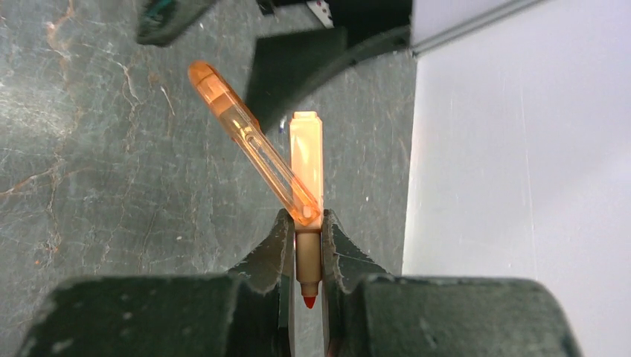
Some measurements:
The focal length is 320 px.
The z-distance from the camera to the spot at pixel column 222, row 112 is 12.8 centimeters.
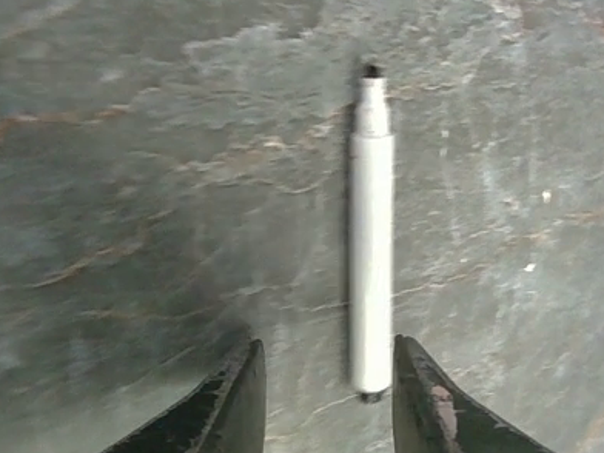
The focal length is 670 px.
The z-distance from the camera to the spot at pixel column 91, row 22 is 11.0 centimeters.
